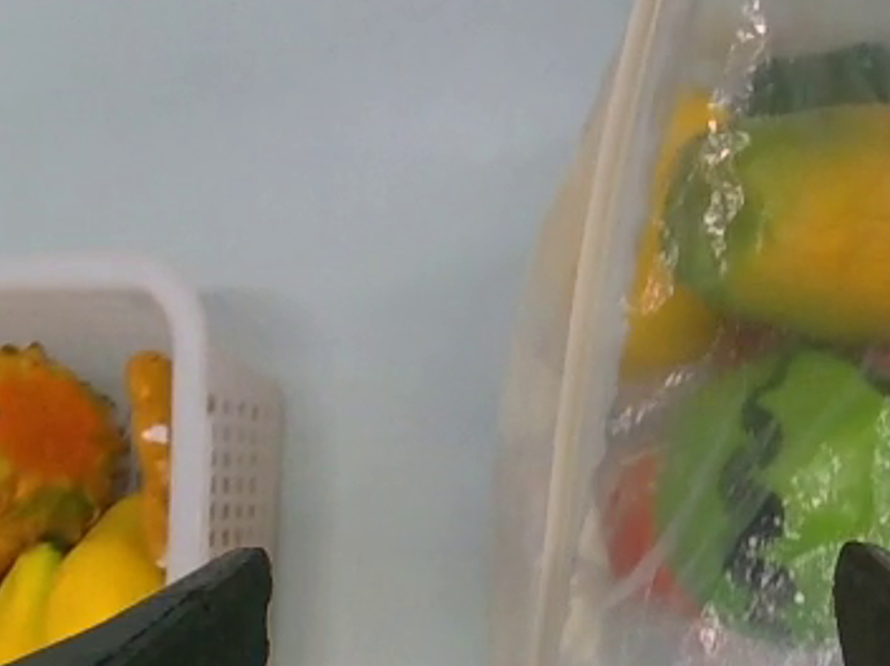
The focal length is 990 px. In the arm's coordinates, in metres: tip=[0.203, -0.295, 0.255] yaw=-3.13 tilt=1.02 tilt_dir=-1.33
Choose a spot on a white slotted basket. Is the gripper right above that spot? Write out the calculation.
White slotted basket: at (215, 409)
Going straight down, the gripper lands at: (788, 557)
Gap right in the picture ≈ -0.208 m
Gap up in the picture ≈ 0.059 m
Picture right, in the arm's axes = (cos(yaw), sin(yaw)) = (cos(-3.13), sin(-3.13)) = (-1.000, -0.012)
Picture up, in the arm's axes = (-sin(yaw), cos(yaw)) = (0.012, -1.000)
Move = gap right * picture right + gap up * picture up = -0.208 * (-1.000, -0.012) + 0.059 * (0.012, -1.000) = (0.209, -0.057) m
Target = tip + move = (0.203, -0.295) + (0.209, -0.057) = (0.412, -0.352) m
Distance to move = sqrt(0.209^2 + (-0.057)^2) = 0.217 m
Lined up (within 0.02 m)? 0.217 >= 0.02, so no
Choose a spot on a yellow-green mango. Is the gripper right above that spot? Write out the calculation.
Yellow-green mango: at (845, 220)
Going straight down, the gripper lands at: (788, 557)
Gap right in the picture ≈ 0.037 m
Gap up in the picture ≈ 0.081 m
Picture right, in the arm's axes = (cos(yaw), sin(yaw)) = (cos(-3.13), sin(-3.13)) = (-1.000, -0.012)
Picture up, in the arm's axes = (-sin(yaw), cos(yaw)) = (0.012, -1.000)
Move = gap right * picture right + gap up * picture up = 0.037 * (-1.000, -0.012) + 0.081 * (0.012, -1.000) = (-0.036, -0.081) m
Target = tip + move = (0.203, -0.295) + (-0.036, -0.081) = (0.167, -0.376) m
Distance to move = sqrt((-0.036)^2 + (-0.081)^2) = 0.089 m
Lined up (within 0.02 m)? 0.089 >= 0.02, so no
